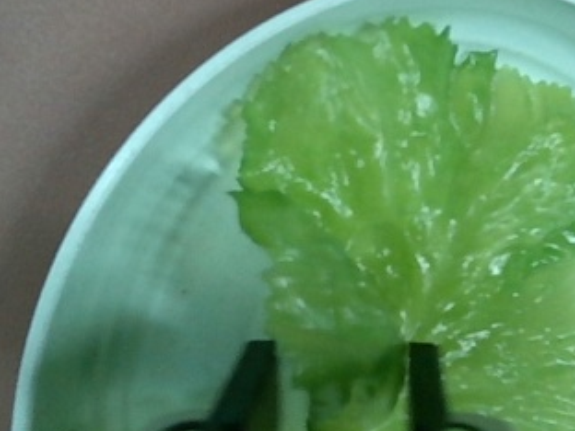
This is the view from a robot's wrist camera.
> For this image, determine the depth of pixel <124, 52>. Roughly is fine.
0.16m
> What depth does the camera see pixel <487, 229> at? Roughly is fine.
0.17m
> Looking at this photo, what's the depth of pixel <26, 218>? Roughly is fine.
0.16m
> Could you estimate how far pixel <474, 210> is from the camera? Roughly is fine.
0.17m
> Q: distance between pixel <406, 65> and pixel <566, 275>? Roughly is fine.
0.07m
